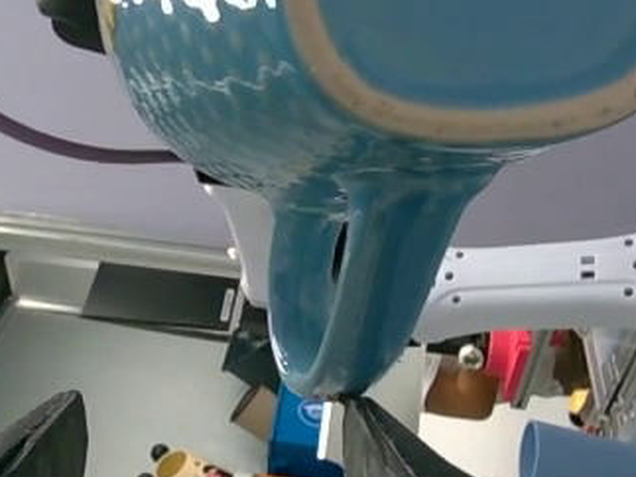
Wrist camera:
(1) distance from fingertips to the handle? (Unit: cm)
Solution: roughly 3.6cm
(2) Is it a move to the right to line the TCP up with the blue mug? (Y/N)
Solution: Y
